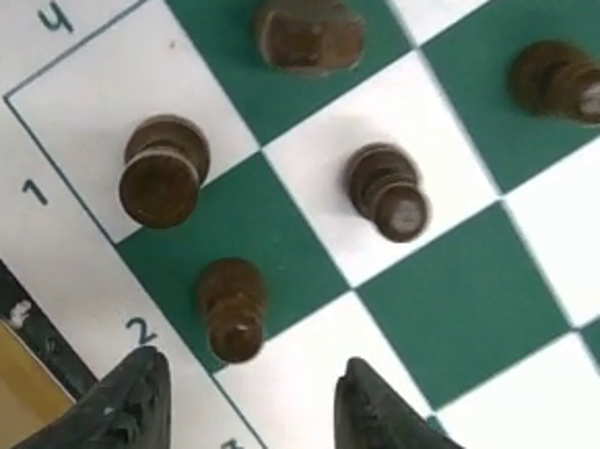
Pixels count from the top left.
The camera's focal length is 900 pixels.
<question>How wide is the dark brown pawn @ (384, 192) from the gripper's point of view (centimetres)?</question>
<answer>1.3 centimetres</answer>
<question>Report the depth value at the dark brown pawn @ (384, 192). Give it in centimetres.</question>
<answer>16.2 centimetres</answer>
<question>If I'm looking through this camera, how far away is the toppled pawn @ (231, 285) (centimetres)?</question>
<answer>18.2 centimetres</answer>
